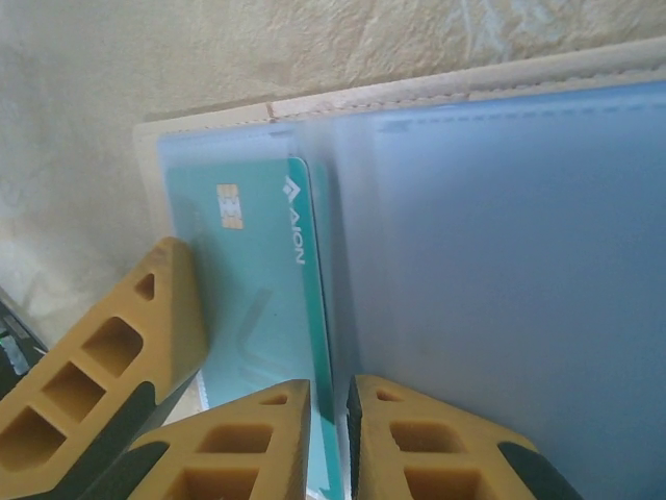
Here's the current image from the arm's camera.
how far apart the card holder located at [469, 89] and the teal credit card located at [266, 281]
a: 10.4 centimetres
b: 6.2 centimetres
b
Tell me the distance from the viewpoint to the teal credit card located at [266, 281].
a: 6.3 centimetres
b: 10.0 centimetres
b
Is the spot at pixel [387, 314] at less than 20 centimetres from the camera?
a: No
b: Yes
b
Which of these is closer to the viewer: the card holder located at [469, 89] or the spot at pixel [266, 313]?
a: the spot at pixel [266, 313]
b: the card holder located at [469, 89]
b
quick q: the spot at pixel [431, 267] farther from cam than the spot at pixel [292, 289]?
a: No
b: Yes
a
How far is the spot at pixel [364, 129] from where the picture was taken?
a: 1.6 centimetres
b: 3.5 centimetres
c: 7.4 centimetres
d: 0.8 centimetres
c
